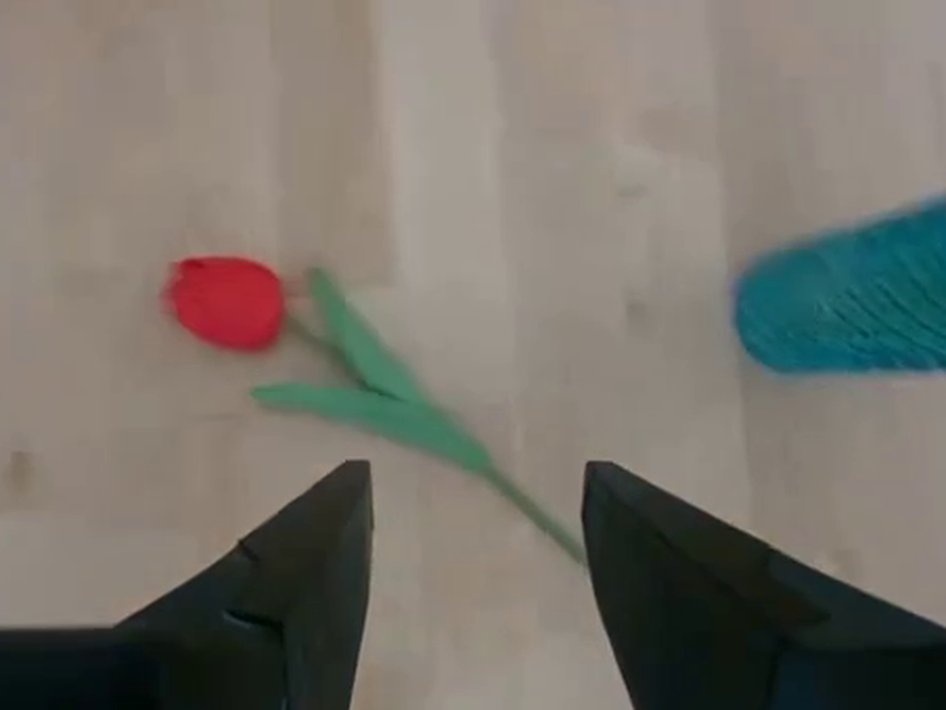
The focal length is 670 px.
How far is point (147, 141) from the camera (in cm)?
28.0
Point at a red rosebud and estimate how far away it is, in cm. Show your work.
Pixel: (224, 290)
Edge pixels: (168, 304), (283, 304)
Apparent size = 283 - 168 = 115 px
Real size ~ 4.3 cm
Distance = focal length * real size / apparent size = 670 * 4.3 / 115 = 25.1 cm
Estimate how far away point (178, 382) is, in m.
0.281
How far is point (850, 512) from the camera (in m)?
0.291
